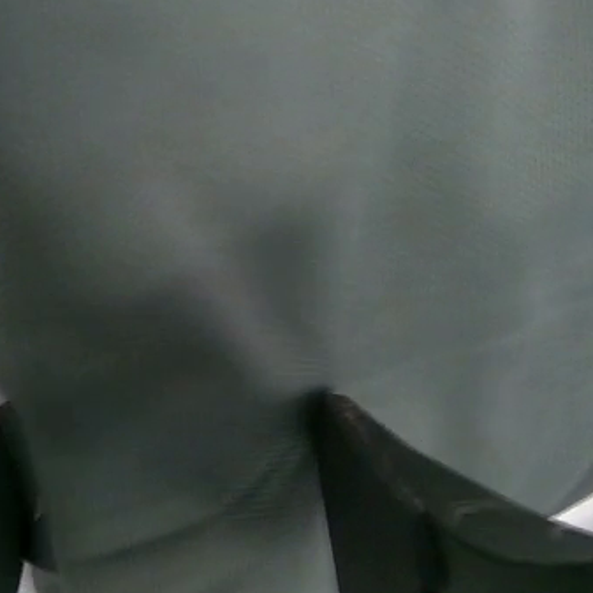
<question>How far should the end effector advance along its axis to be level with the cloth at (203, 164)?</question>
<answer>approx. 0.7 in</answer>
